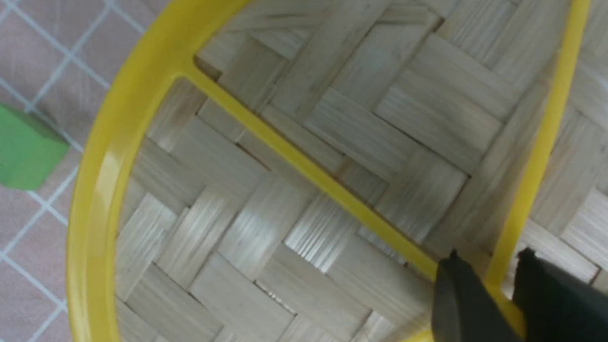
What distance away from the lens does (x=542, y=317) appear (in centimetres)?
11.0

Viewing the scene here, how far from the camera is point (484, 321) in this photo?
93mm

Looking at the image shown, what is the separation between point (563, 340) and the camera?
103 mm

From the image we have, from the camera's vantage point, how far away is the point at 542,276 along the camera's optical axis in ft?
0.358

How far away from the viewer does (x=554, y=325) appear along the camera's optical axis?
10.6 cm

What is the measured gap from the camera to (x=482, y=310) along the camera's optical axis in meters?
0.096

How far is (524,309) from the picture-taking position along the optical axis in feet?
0.385

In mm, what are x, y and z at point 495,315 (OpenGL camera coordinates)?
(36, -27, -94)

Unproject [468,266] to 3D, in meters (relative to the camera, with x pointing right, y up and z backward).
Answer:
(0.038, -0.022, -0.116)

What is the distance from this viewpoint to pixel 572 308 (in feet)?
0.327

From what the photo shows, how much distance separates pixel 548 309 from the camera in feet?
0.352
